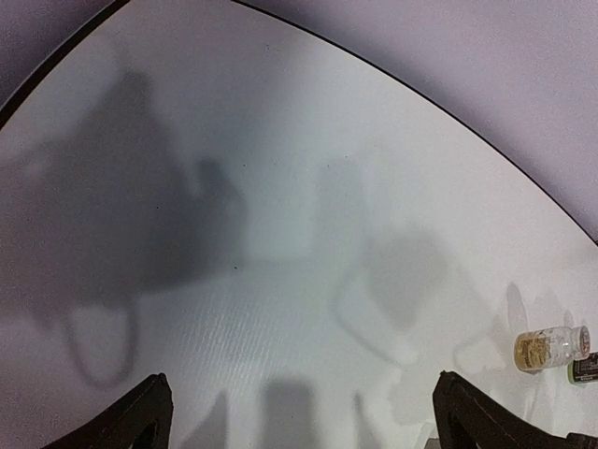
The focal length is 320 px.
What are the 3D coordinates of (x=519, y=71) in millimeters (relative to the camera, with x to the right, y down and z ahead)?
(342, -230, 357)

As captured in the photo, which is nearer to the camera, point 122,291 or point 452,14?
point 122,291

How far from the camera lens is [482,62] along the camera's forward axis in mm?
372

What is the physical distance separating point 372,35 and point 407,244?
0.31 meters

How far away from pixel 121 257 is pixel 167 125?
4.88 inches

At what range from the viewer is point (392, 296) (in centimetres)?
27.9

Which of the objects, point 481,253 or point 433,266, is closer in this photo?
point 433,266

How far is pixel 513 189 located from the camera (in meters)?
0.44

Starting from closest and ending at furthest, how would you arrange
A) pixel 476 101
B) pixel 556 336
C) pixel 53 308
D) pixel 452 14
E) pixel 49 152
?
pixel 53 308 → pixel 49 152 → pixel 556 336 → pixel 452 14 → pixel 476 101

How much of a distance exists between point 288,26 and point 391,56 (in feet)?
0.53

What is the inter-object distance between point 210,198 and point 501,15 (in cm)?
43.2

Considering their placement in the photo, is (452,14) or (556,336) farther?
(452,14)

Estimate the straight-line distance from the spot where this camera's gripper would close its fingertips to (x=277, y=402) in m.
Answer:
0.14

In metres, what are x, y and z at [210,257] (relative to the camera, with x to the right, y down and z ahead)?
(-0.061, 0.024, 0.235)

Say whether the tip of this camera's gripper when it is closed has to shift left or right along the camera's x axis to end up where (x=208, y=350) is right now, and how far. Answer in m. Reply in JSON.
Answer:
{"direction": "left", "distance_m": 0.061}

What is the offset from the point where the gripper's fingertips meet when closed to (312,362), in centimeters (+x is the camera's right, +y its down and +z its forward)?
(1.4, 5.2, 14.0)

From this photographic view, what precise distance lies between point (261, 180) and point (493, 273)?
0.31 metres

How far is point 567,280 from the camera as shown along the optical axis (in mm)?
428

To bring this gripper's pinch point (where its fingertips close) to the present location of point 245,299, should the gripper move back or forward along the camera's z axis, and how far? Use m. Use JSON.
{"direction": "forward", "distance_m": 0.141}

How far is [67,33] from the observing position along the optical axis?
301mm

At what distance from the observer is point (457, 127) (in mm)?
431

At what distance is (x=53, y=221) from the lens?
199mm

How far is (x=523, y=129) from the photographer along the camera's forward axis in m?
0.44

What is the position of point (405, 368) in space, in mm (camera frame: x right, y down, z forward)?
(103, 128, 258)

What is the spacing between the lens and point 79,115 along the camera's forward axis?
23.4 cm

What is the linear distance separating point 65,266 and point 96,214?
4.6 cm

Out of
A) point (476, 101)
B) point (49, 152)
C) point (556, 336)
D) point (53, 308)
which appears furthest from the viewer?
point (476, 101)
